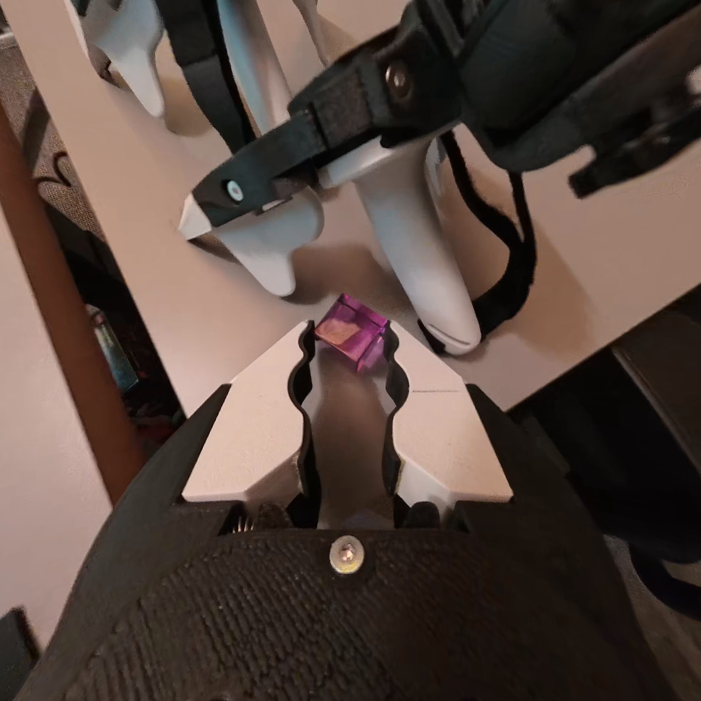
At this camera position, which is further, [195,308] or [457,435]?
[195,308]

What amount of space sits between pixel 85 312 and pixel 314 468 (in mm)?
141

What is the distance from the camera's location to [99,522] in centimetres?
10.8

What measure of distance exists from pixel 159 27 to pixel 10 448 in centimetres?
20.7

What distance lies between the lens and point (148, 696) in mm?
37

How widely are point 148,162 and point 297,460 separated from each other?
8.55 inches

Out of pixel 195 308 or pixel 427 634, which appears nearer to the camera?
pixel 427 634

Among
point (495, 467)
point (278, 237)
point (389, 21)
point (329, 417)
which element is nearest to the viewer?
point (495, 467)

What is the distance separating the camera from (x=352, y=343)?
13.8 centimetres

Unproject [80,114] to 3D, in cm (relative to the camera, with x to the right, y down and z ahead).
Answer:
(-17.6, -15.4, 19.2)

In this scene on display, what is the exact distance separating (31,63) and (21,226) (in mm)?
157

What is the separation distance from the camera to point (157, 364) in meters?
0.627

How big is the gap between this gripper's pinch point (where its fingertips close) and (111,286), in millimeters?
390

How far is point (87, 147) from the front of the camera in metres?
0.185

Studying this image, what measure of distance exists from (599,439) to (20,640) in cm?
44.5

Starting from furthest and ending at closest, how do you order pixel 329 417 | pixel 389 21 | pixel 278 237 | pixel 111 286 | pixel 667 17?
pixel 111 286
pixel 389 21
pixel 329 417
pixel 278 237
pixel 667 17

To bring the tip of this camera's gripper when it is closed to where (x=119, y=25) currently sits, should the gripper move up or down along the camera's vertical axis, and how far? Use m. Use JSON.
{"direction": "up", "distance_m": 0.156}

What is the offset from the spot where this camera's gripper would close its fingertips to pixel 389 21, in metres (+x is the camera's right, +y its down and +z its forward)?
(0.031, -0.245, 0.078)

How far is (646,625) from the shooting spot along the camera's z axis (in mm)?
753

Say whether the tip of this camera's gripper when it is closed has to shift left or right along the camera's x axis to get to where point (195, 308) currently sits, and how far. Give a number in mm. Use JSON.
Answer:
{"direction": "left", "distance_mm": 85}

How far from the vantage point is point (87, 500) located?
0.361 feet

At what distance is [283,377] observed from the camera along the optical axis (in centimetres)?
9.7

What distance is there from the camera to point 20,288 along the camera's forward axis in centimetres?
12.9

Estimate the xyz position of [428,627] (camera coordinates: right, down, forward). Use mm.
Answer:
(11, 40, 42)

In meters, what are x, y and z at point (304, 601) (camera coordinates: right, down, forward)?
(-0.007, 0.038, 0.045)

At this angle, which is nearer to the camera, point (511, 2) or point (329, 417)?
point (511, 2)

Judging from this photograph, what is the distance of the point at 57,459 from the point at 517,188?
214 mm
